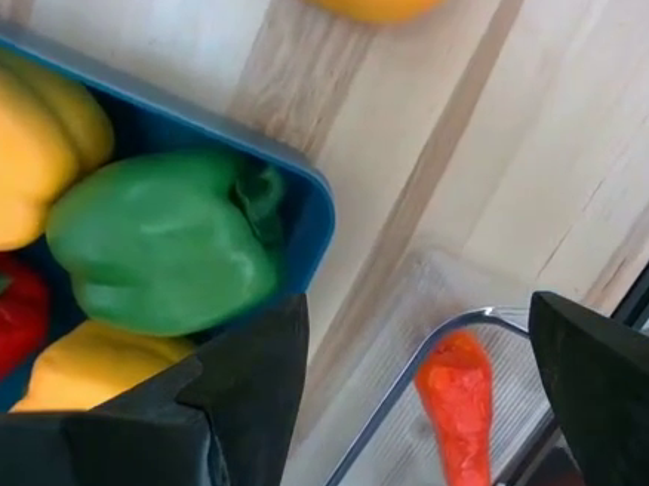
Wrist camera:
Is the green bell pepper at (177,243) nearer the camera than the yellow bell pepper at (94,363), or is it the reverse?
The green bell pepper
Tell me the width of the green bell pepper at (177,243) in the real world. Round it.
8 cm
